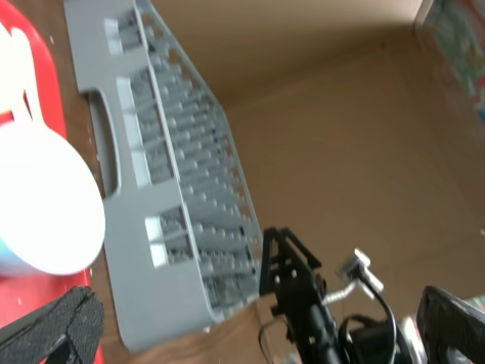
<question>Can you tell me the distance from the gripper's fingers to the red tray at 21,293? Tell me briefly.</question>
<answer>Estimated at 24.1 cm.</answer>
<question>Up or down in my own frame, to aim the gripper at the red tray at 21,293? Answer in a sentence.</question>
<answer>The gripper should go down.</answer>
